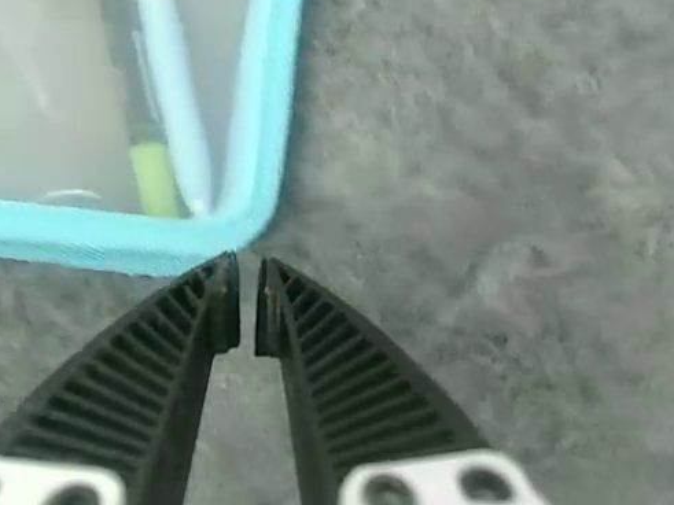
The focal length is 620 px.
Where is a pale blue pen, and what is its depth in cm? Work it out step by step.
Position in the image: (162, 37)
Endpoints: (140, 34), (181, 25)
Apparent size = sqrt((181 - 140)^2 + (34 - 25)^2) = 42 px
Real size: about 1.3 cm
Depth = focal length * real size / apparent size = 620 * 1.3 / 42 = 19.2 cm
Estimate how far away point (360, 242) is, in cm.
18.8
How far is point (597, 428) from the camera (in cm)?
18.4
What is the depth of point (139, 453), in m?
0.08
